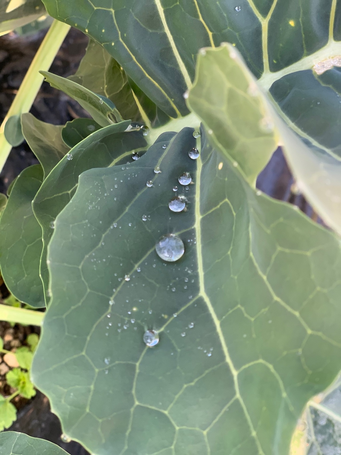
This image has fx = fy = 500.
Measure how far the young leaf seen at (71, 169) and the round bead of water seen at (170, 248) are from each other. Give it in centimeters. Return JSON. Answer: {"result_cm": 4.3}
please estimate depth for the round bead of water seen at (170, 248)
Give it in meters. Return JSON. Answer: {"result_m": 0.131}
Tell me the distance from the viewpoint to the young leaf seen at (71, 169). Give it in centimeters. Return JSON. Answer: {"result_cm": 15.1}
